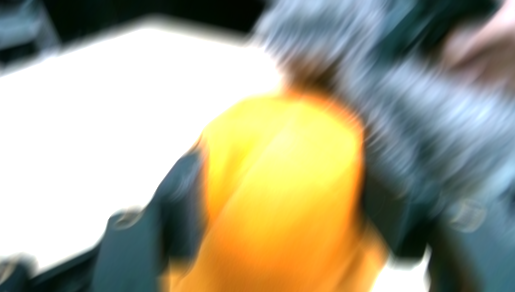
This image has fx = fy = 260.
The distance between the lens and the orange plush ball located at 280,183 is 85 millimeters.
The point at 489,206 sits 1060 millimeters from the camera.
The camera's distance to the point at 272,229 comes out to 84 millimeters.
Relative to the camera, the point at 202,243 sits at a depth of 88 millimeters.
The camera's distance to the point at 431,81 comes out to 102 millimeters.
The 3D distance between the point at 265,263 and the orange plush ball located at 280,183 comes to 26 millimeters.
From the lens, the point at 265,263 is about 84 millimeters away.
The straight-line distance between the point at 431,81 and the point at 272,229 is 83 millimeters.
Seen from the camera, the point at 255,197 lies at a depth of 85 millimeters.
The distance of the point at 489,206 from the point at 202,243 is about 1379 millimeters.
